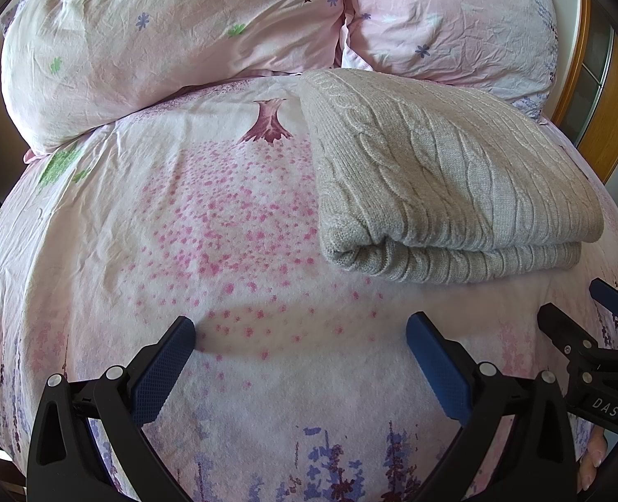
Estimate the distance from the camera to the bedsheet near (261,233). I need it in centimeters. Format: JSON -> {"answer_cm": 13.9}
